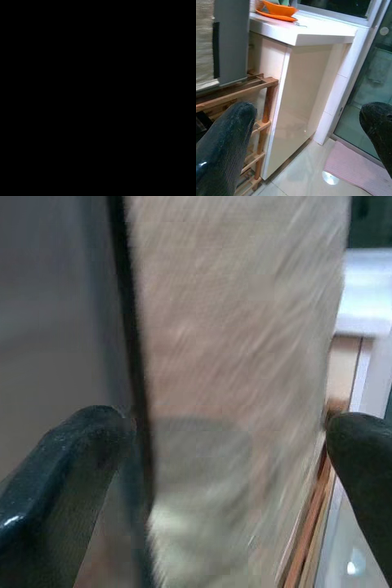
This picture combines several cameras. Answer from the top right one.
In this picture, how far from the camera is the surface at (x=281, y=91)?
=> It's about 58.5 cm away.
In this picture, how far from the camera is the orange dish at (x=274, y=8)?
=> It's about 76.8 cm away.
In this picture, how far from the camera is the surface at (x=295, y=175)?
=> It's about 93.8 cm away.
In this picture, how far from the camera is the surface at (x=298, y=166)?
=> It's about 98.9 cm away.
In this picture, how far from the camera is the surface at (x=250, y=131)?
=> It's about 9.4 cm away.
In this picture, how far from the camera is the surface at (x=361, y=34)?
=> It's about 85.2 cm away.
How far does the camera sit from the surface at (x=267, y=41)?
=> About 54.6 cm.
